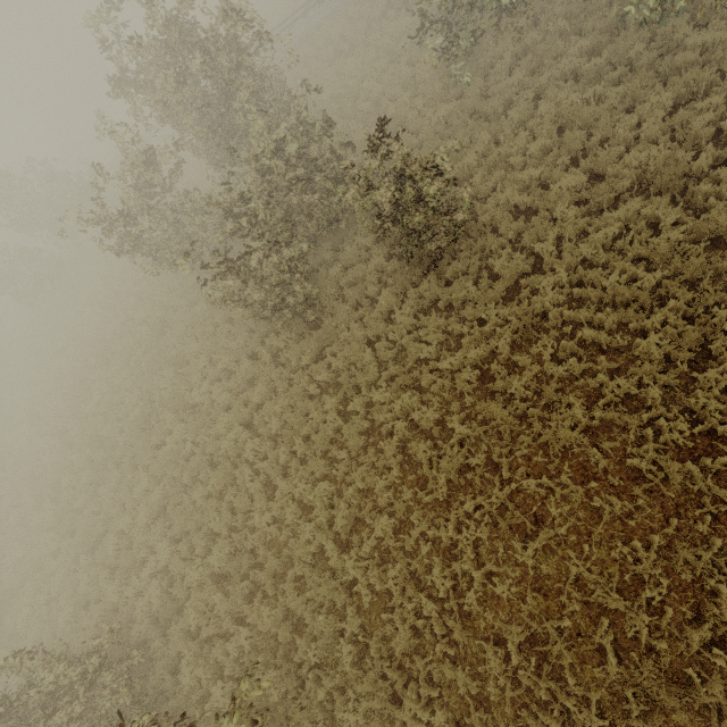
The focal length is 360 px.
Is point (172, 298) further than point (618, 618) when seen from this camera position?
Yes

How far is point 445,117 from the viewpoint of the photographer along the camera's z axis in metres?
13.0

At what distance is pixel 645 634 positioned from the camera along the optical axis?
18.5 feet

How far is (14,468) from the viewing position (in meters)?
17.2

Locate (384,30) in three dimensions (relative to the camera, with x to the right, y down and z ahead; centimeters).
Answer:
(105, -1665, 1816)

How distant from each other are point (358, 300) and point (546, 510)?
24.4 feet

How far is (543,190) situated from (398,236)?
4.18 meters

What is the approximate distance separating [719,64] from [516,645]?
46.2 feet

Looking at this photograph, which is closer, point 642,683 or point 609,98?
point 642,683

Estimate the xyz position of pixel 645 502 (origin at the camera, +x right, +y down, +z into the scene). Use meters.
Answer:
(4.88, 2.41, 6.29)

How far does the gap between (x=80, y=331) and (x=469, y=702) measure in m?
25.0

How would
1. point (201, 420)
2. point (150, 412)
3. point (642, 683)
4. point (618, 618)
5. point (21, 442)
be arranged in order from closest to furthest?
point (642, 683)
point (618, 618)
point (201, 420)
point (150, 412)
point (21, 442)

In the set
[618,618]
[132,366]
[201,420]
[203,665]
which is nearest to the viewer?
[618,618]

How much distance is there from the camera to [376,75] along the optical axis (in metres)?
17.0

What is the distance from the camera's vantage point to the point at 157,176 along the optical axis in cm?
1264

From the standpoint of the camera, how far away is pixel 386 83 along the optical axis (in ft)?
52.5

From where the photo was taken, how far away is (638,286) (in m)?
7.81

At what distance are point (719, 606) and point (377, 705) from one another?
18.7 feet

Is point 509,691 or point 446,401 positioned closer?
point 509,691

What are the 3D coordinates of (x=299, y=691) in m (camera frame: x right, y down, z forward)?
(-1.27, 6.48, 7.18)

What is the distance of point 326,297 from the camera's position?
39.1ft

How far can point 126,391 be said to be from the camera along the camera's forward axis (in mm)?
15914
